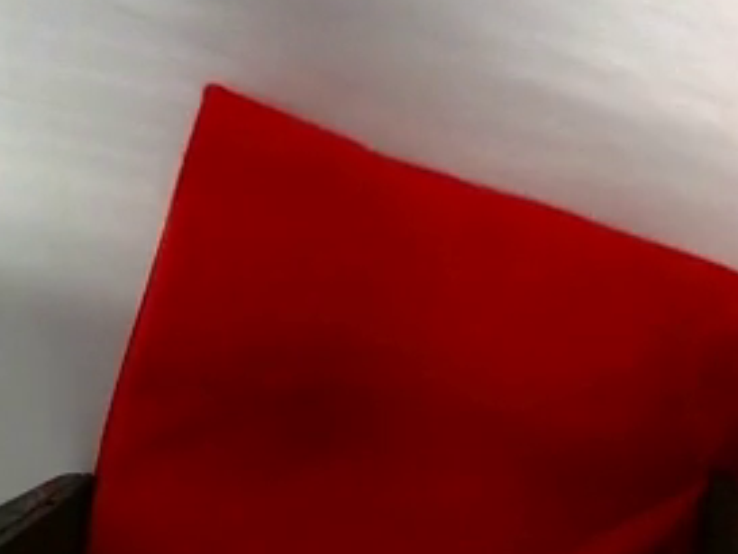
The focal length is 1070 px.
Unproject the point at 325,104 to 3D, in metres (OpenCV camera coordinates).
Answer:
(-0.005, -0.019, 0.121)

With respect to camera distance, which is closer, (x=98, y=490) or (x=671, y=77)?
(x=671, y=77)

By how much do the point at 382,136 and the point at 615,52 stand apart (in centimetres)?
2.7

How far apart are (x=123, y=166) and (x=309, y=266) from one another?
0.079ft

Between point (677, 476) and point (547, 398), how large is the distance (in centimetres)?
2.2

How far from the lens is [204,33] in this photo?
0.118 m

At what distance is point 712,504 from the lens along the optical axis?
13.7 cm

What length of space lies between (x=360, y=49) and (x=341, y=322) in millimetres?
32

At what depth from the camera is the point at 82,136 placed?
0.124 m

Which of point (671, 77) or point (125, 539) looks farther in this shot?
point (125, 539)

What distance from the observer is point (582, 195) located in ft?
0.405

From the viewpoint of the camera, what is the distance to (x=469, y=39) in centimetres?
11.7

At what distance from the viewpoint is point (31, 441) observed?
0.141m

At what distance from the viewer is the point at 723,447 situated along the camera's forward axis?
13.5cm

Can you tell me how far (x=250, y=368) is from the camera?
0.436 feet

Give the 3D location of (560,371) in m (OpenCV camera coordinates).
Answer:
(0.024, 0.012, 0.131)

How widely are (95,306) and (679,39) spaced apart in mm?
75

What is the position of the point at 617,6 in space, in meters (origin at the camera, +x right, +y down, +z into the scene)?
(0.027, -0.029, 0.115)

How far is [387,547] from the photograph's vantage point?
14.0cm
